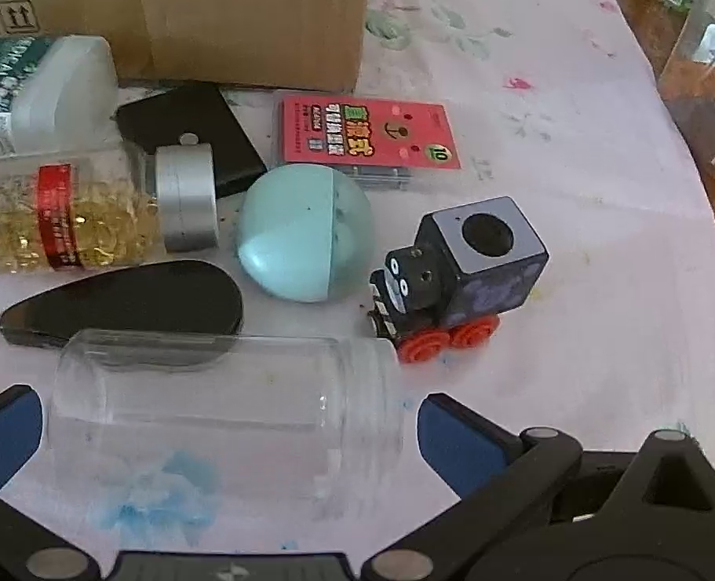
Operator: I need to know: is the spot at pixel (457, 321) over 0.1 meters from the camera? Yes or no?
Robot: Yes
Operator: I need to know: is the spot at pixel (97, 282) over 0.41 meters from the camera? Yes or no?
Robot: No
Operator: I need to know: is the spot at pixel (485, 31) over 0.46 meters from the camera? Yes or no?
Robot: No
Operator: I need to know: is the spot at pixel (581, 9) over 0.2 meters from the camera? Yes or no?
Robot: Yes
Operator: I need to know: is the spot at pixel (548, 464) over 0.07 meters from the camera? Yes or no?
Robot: Yes
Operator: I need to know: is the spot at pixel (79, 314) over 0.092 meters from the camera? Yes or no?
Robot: Yes
